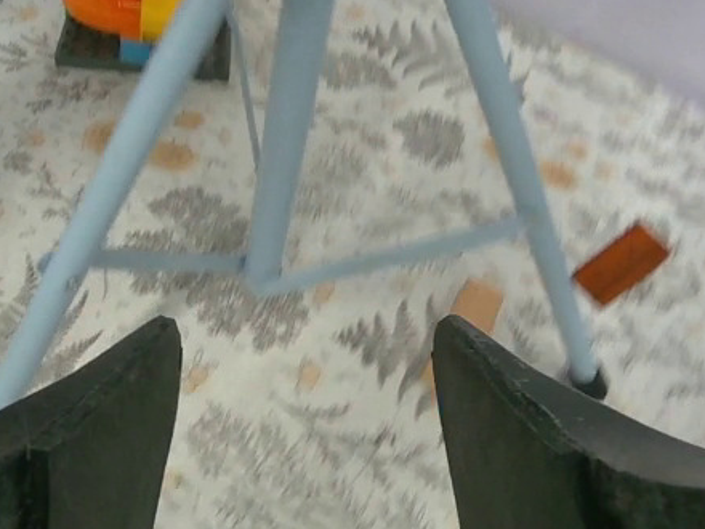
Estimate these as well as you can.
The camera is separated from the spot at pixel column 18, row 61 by 48.5 cm.
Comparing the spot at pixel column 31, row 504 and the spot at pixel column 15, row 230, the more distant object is the spot at pixel column 15, row 230.
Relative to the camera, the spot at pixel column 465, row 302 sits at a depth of 41.7 cm.
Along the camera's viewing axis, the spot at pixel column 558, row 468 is 7.6 cm out.
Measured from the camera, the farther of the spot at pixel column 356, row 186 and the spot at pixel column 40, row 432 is the spot at pixel column 356, row 186.
